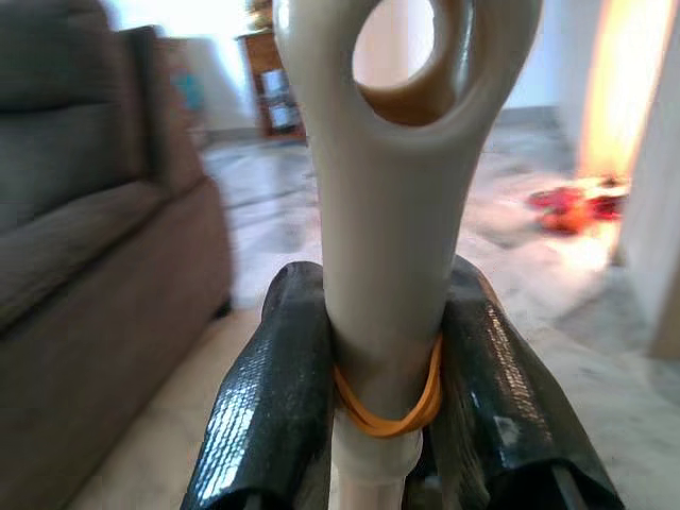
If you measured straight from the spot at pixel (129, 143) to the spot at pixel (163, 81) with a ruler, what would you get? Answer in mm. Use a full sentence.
The Euclidean distance from the spot at pixel (129, 143) to the spot at pixel (163, 81) measures 179 mm.

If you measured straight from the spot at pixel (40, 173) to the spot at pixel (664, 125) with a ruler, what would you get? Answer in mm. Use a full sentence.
The Euclidean distance from the spot at pixel (40, 173) to the spot at pixel (664, 125) measures 1397 mm.

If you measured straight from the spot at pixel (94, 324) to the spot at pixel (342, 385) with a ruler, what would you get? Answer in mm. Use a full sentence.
The Euclidean distance from the spot at pixel (94, 324) to the spot at pixel (342, 385) measures 941 mm.

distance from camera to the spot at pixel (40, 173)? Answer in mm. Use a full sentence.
The spot at pixel (40, 173) sits 921 mm from the camera.

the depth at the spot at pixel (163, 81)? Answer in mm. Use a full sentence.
The z-distance from the camera to the spot at pixel (163, 81) is 1011 mm.

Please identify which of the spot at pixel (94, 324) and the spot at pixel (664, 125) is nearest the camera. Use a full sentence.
Of the spot at pixel (664, 125) and the spot at pixel (94, 324), the one nearer the lens is the spot at pixel (94, 324).

